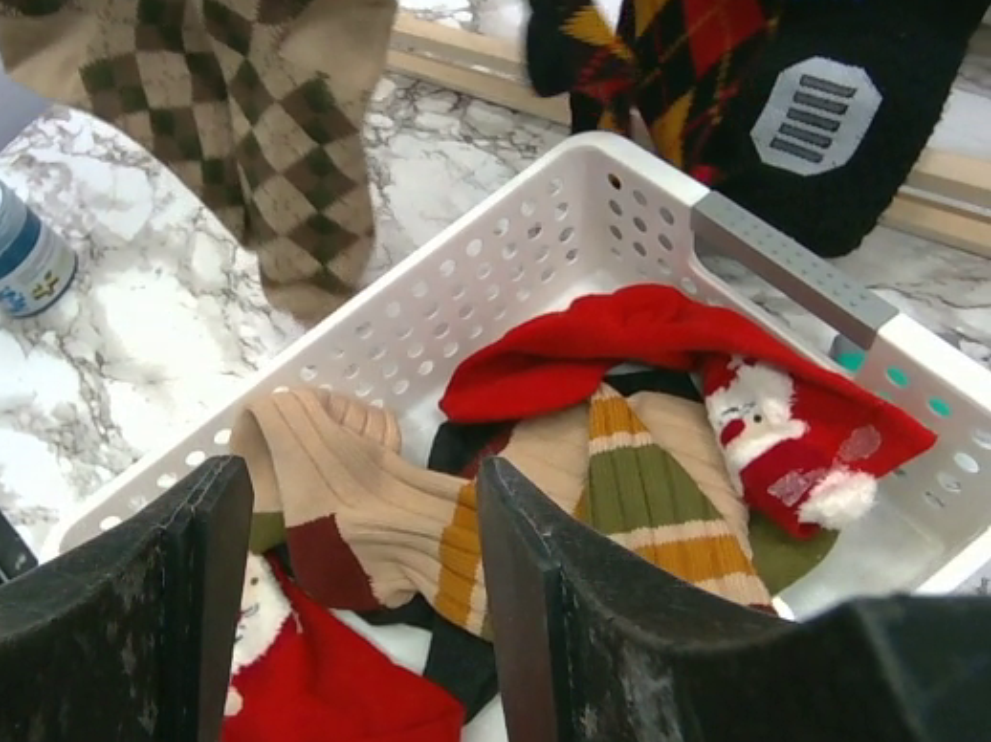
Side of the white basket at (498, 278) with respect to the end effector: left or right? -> Right
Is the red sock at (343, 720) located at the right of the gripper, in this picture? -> No
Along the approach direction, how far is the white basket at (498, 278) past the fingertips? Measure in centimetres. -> 17.5 centimetres
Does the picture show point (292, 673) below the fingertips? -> Yes
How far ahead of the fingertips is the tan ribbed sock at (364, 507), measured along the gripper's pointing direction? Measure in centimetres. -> 7.5 centimetres
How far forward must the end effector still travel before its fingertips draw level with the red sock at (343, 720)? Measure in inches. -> 0.2 inches
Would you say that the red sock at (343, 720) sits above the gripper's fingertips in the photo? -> No
